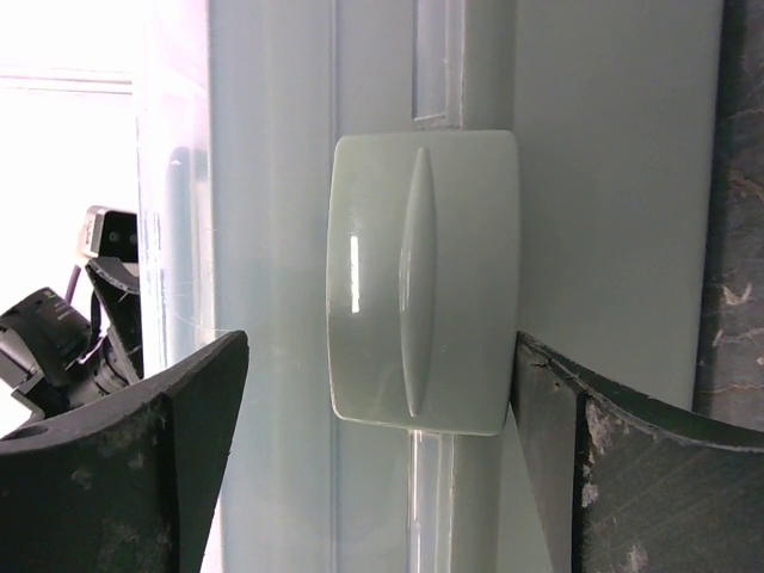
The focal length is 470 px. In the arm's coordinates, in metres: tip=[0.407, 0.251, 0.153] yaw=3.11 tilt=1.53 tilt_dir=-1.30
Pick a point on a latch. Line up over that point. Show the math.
Latch: pixel (423, 313)
Where the gripper would land: (750, 353)
Error right in the image ≈ 0.028 m, after correcting for the viewing angle (in raw pixels, the point is left of the landing spot)
Error up in the image ≈ 0.001 m
Image right, in the arm's axes = (cos(yaw), sin(yaw)) = (cos(3.11), sin(3.11)) = (-1.000, 0.032)
Image up, in the arm's axes = (-sin(yaw), cos(yaw)) = (-0.032, -1.000)
Move = error right · image right + error up · image up = 0.028 · (-1.000, 0.032) + 0.001 · (-0.032, -1.000) = (-0.028, 0.000) m
Goal = tip + move = (0.407, 0.251) + (-0.028, 0.000) = (0.379, 0.251) m
Distance to move = √((-0.028)² + 0.000²) = 0.028 m
Lined up to begin with (within 0.02 m)? 0.028 ≥ 0.02, so no
